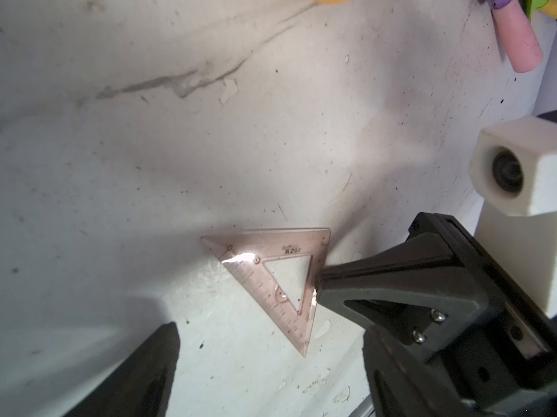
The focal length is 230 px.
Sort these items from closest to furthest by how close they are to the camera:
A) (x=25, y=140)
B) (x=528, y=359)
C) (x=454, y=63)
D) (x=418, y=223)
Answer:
(x=25, y=140), (x=528, y=359), (x=418, y=223), (x=454, y=63)

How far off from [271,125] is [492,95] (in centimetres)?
35.7

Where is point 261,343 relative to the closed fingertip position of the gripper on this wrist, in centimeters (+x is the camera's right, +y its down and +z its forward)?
(-0.8, 2.6, 4.4)

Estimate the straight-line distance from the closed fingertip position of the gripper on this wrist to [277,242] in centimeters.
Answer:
4.6

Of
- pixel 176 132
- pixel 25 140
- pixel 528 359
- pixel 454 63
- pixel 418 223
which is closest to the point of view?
pixel 25 140

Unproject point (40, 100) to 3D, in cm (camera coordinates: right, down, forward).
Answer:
(-6.5, -2.8, 6.3)

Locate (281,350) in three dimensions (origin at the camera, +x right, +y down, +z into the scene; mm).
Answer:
(2, 86, 152)

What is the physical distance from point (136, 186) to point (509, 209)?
0.151 meters

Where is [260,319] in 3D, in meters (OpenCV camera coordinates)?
(-0.010, 0.059, 0.134)

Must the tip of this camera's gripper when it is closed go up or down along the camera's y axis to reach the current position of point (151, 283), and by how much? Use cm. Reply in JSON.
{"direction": "up", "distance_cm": 2.1}

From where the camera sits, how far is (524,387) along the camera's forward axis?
10.8 cm

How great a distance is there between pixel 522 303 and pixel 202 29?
0.188 m

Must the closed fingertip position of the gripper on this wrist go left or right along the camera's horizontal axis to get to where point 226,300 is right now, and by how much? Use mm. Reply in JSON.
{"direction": "left", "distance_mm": 25}

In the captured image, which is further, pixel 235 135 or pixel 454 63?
pixel 454 63

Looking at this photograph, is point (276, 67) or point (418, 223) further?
point (418, 223)

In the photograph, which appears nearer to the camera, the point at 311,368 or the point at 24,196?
the point at 24,196

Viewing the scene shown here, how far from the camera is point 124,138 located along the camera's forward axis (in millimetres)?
76

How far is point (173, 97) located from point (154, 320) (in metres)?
0.083

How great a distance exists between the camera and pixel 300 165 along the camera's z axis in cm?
12.5

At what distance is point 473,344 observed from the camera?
130 millimetres

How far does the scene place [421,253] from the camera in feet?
0.467

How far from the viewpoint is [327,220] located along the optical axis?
15.1 centimetres

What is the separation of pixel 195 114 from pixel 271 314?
0.108 metres

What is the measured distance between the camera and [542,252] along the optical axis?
0.362 ft

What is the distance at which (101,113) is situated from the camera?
0.234ft

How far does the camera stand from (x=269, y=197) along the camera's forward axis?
118 mm
